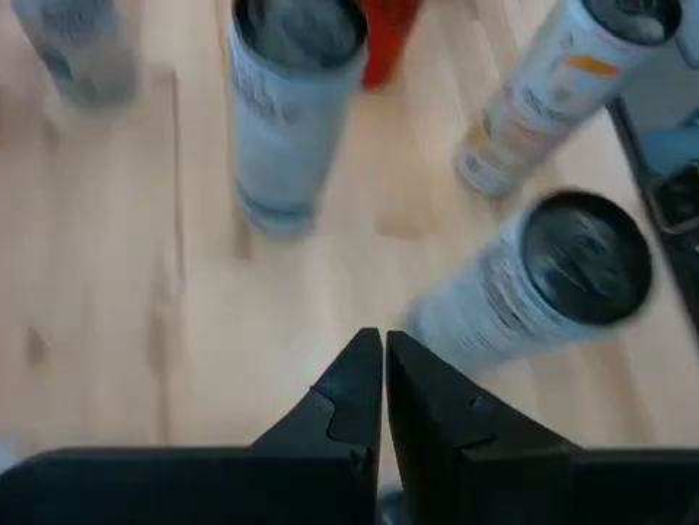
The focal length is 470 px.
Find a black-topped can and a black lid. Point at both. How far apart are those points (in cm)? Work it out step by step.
Black-topped can: at (551, 285), depth ≈ 16.7 cm
Black lid: at (584, 247), depth ≈ 17.5 cm
Offset in the image plane ≈ 2.1 cm
Depth offset = 17.5 − 16.7 = 0.8 cm
Straight-line distance = √(offset in the image plane² + depth offset²) = √(2.1² + 0.8²) = 2.2 cm
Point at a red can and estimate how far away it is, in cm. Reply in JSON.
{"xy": [386, 26], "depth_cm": 31.9}
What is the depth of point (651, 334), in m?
0.346
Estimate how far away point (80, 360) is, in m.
0.270
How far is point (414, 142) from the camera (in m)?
0.365
